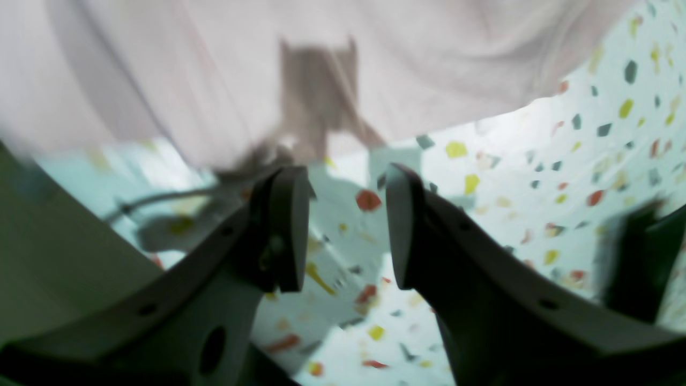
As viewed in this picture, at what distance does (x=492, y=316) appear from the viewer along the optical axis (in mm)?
60

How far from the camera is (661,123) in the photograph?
216mm

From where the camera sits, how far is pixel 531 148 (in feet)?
0.631

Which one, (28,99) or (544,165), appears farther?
(544,165)

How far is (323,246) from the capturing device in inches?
6.77

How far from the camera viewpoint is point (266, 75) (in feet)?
0.455

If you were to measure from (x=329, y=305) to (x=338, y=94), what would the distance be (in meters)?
0.126

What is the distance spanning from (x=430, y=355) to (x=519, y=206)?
131 mm

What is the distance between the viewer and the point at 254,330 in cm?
17.5

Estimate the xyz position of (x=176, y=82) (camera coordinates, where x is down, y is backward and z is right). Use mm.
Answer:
(-49, -130, -75)

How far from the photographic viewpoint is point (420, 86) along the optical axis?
0.160 meters

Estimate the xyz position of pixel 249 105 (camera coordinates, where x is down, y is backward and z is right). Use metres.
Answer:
(-0.042, -0.141, -0.045)

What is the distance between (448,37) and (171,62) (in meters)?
0.137

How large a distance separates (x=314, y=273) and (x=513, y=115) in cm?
15.5

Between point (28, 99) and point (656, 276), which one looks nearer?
point (28, 99)

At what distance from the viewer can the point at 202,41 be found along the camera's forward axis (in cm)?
12.8

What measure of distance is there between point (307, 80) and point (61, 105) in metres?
0.105

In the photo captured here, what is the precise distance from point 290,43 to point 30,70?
106 millimetres

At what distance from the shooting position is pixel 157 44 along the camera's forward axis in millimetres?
125

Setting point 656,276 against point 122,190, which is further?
point 656,276

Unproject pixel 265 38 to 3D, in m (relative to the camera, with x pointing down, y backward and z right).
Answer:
(-0.070, -0.134, -0.036)
